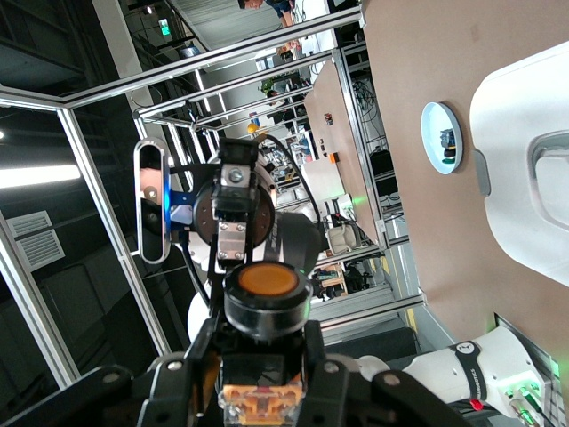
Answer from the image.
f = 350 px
Operator: Let me know the depth of the point at (x=219, y=334). A rough figure will do.
Robot: About 143 mm.
Operator: Which one is closer up, the point at (x=400, y=165) or the point at (x=536, y=261)?
Robot: That's the point at (x=536, y=261).
Operator: Find the distance between the point at (x=375, y=33) and the camera. A rough figure will do.
Robot: About 1132 mm.
Operator: If I'm looking through this camera, how far away is the point at (x=292, y=390)? A rough figure will do.
Robot: Depth: 135 mm.
Operator: Is the gap between the camera and the point at (x=290, y=368) smaller than 70 mm?
Robot: no
